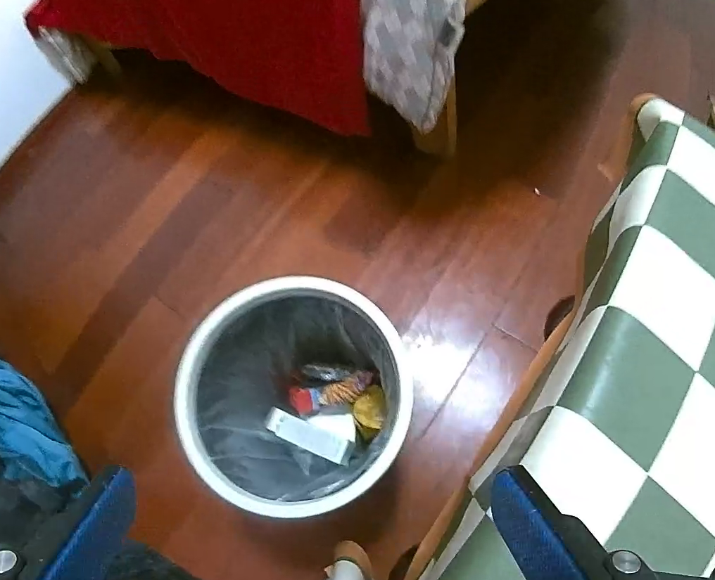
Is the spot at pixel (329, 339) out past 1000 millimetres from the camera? no
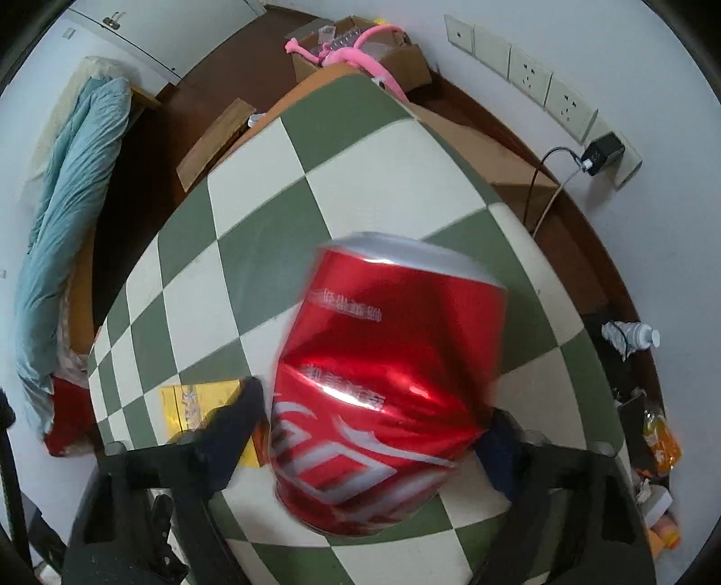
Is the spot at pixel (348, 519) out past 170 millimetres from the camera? no
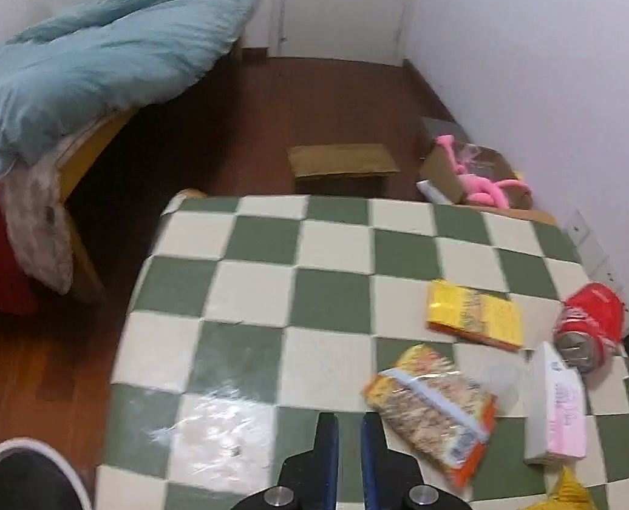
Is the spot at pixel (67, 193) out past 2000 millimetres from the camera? no
